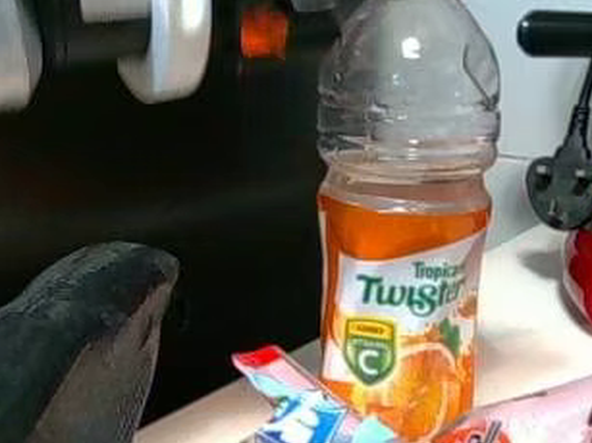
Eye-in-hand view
What distance separates point [436, 20] from the camera in cm? Just the number.
21.7
point [403, 426] vs point [191, 407], which is further away
point [191, 407]
What's the depth of point [392, 268] in this frame in cm? Just the number.
22.8
Which is closer to where the photo was taken from, point [402, 74] or point [10, 376]?
point [10, 376]
Point [328, 297] is how far from point [191, 407] in cm? Just the number.
9.1
